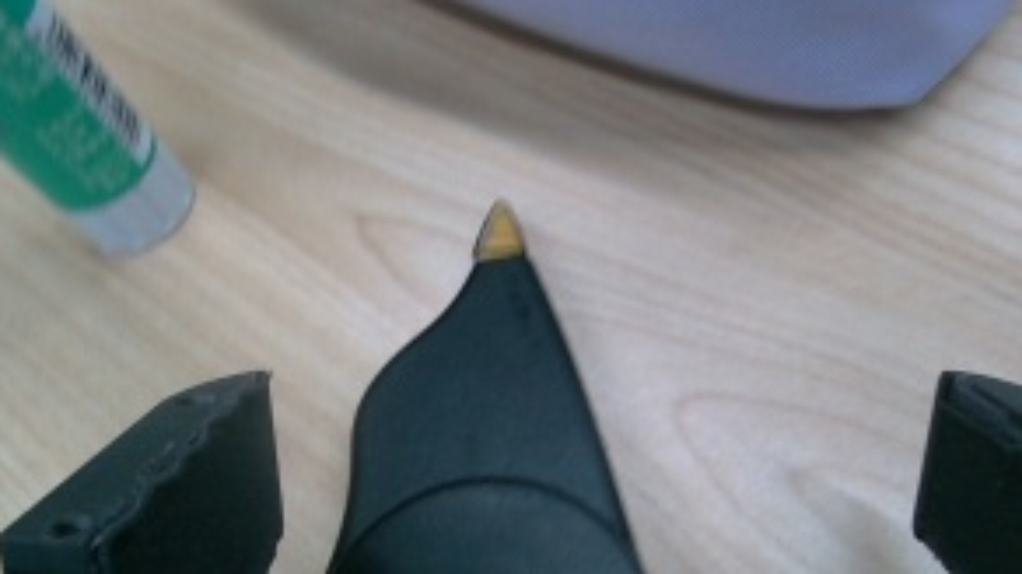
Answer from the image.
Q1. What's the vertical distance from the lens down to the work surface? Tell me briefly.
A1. The camera is at 11.9cm.

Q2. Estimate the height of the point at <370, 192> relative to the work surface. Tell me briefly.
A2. Its height is 0.0cm.

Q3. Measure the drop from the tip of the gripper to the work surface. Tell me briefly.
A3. I'd estimate 1.7cm.

